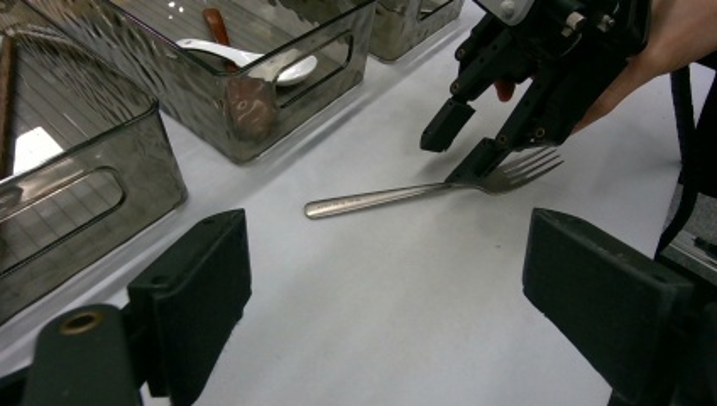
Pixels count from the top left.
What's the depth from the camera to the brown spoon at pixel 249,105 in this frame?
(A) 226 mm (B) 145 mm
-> (A)
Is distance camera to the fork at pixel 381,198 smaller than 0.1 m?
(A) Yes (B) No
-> (B)
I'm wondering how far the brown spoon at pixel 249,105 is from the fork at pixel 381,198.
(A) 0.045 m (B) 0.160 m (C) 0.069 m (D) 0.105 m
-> (D)
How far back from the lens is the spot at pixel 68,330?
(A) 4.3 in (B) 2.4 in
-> (B)
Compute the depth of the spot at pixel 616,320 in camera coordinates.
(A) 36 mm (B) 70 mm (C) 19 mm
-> (B)
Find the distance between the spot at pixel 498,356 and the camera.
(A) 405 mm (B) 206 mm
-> (B)
